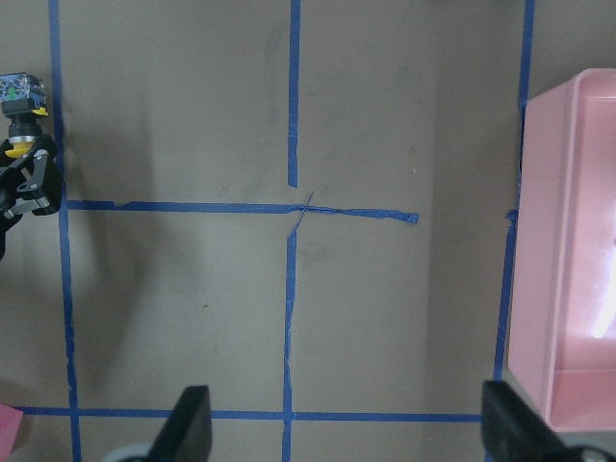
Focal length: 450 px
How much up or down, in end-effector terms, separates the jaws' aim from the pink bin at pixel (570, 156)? up by 99mm
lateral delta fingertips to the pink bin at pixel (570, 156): right by 203mm
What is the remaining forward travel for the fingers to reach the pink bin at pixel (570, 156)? about 224mm
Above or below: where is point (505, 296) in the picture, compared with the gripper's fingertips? above
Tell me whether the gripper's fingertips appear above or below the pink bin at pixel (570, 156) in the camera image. below
